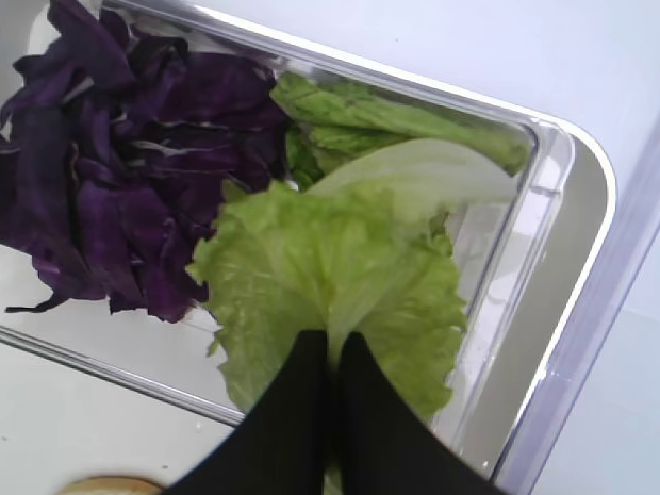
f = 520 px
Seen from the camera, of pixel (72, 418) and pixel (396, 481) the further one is pixel (72, 418).
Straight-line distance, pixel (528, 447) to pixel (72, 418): 22 centimeters.
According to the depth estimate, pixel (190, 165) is 19 centimeters from the camera.
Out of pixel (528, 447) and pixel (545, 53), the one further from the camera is pixel (528, 447).
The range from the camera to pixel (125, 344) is 25 centimeters.
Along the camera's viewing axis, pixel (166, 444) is 26 centimeters out.
